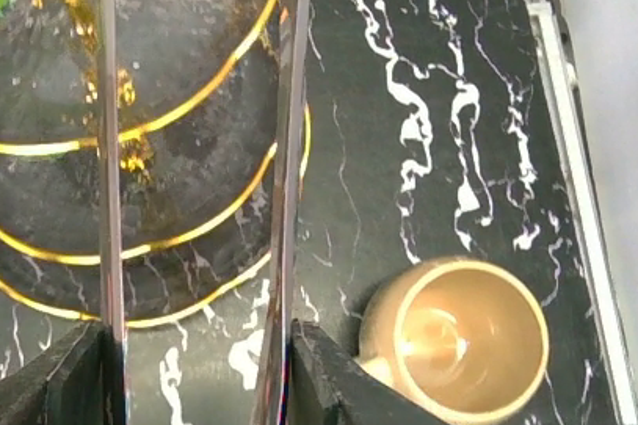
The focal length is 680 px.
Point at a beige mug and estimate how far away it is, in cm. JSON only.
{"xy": [452, 341], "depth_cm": 43.9}
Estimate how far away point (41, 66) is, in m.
0.23
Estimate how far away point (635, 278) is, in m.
0.47
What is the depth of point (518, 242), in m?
0.47
